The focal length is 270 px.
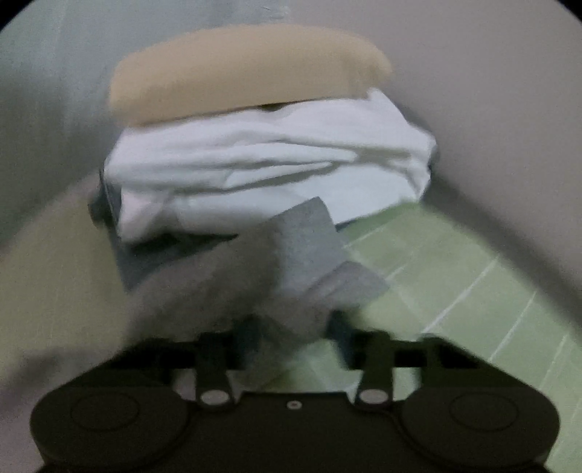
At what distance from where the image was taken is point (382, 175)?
7.41 inches

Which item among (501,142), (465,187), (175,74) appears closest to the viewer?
(175,74)

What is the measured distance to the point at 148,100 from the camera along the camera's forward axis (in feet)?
0.373

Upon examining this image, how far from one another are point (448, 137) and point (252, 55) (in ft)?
0.739

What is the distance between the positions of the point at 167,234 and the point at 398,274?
17.1 centimetres

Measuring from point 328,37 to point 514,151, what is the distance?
0.649 ft

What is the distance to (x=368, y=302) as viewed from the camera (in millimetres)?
156

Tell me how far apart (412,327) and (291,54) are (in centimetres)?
17.5

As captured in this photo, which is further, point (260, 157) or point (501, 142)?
point (501, 142)

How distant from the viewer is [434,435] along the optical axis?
3.8cm

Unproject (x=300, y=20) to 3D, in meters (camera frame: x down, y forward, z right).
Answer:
(-0.385, 0.330, 0.004)

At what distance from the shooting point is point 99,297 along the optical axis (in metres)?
0.176

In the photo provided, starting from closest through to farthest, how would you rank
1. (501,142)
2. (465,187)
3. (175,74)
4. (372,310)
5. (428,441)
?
(428,441), (175,74), (372,310), (501,142), (465,187)

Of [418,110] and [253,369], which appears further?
[418,110]

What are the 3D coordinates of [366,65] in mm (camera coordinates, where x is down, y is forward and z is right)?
(-125, 147, 45)

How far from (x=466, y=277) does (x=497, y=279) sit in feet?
0.096

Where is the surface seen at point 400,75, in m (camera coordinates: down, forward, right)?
(-0.207, 0.253, 0.120)

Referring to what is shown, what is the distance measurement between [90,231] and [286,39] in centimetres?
28.8

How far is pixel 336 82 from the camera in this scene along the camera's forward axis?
0.148 meters

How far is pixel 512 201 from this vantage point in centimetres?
20.5

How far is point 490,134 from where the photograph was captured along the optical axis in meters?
0.199

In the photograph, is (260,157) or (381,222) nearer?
(260,157)

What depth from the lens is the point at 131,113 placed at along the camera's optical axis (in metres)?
0.115
